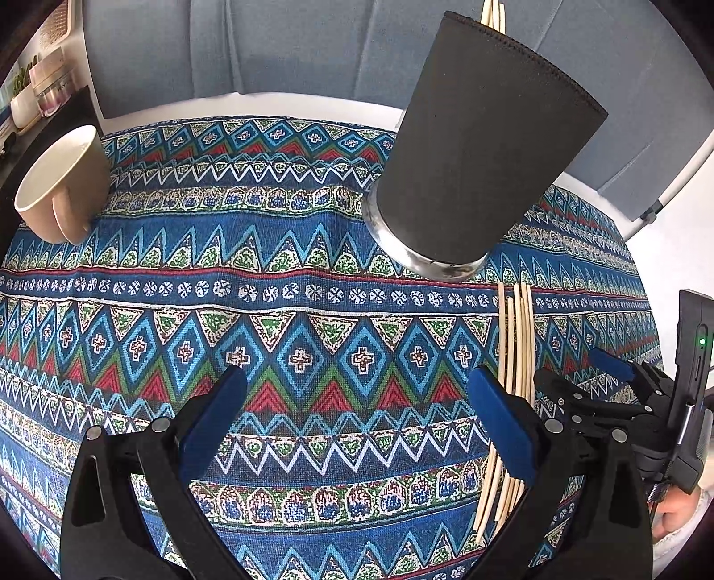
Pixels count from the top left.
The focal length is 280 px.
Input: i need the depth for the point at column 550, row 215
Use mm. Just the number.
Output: 314
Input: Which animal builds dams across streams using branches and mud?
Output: The beaver
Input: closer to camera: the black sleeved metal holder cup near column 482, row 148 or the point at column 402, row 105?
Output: black sleeved metal holder cup near column 482, row 148
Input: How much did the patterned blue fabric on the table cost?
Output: I can't tell its price from a photo.
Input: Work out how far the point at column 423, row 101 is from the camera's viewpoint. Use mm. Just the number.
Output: 131
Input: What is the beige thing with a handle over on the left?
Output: A mug
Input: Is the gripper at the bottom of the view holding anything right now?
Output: Nothing, its jaws are open
